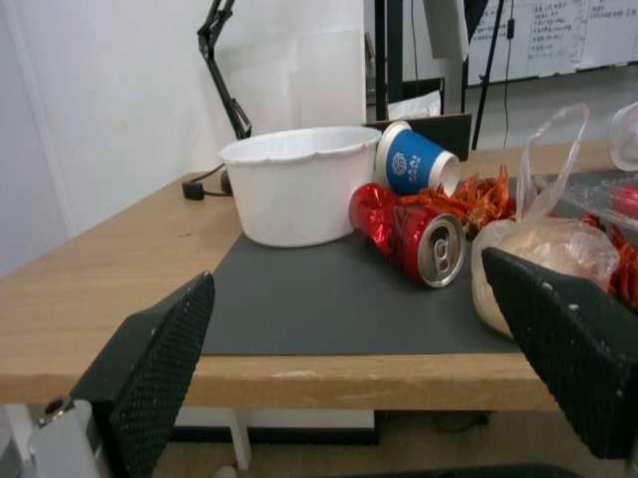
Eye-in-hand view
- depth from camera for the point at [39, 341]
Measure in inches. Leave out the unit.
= 11.9
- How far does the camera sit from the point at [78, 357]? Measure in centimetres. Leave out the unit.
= 27.6
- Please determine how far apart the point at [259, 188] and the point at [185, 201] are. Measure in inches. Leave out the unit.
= 14.1
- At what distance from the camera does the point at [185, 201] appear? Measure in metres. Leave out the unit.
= 0.671
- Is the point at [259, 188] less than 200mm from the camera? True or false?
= false
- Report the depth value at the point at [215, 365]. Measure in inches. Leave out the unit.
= 9.6
